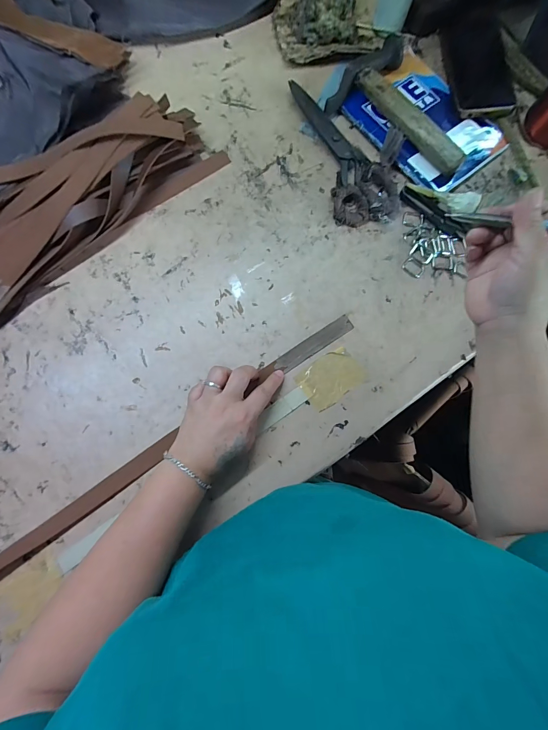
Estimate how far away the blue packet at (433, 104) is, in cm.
44.5
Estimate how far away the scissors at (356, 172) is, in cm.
43.0
